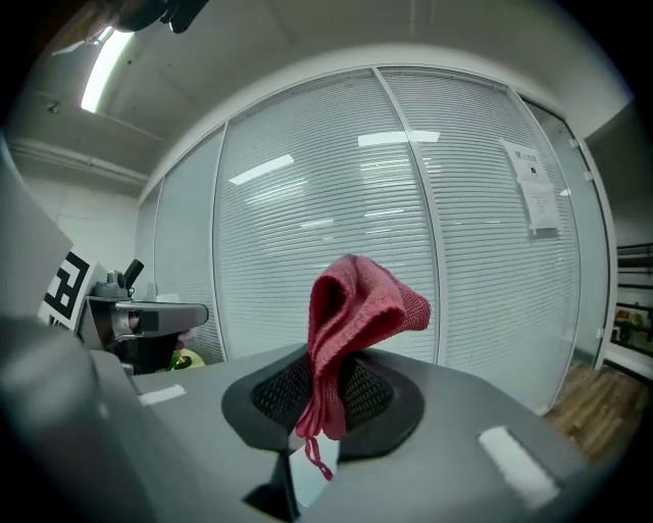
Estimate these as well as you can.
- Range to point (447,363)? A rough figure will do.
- about 47 centimetres
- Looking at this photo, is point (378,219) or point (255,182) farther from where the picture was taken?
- point (255,182)
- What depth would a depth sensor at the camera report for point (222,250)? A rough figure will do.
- about 74 centimetres
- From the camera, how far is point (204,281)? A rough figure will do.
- about 75 centimetres
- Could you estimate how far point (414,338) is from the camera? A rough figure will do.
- about 53 centimetres
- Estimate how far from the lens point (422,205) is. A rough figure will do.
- about 52 centimetres
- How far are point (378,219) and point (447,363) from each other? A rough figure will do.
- about 66 centimetres
